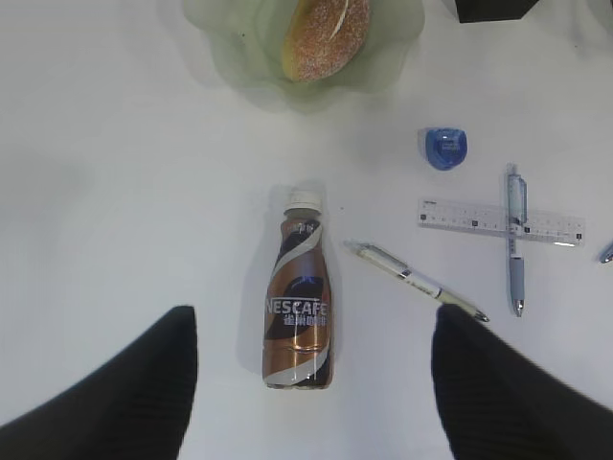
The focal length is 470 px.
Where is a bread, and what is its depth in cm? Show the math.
Pixel: (327, 34)
Endpoints: (284, 40), (364, 40)
Size in pixels = 364 - 284 = 80 px
True size ≈ 7.4 cm
Distance = focal length × true size / size in pixels = 470 × 7.4 / 80 = 43.5 cm
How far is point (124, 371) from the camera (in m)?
0.09
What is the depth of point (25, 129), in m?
0.43
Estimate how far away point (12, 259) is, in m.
0.41
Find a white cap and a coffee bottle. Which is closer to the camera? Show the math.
White cap: pixel (301, 198), depth ≈ 41.1 cm
Coffee bottle: pixel (297, 358), depth ≈ 36.2 cm
Depths: 36.2 < 41.1
Closer: coffee bottle
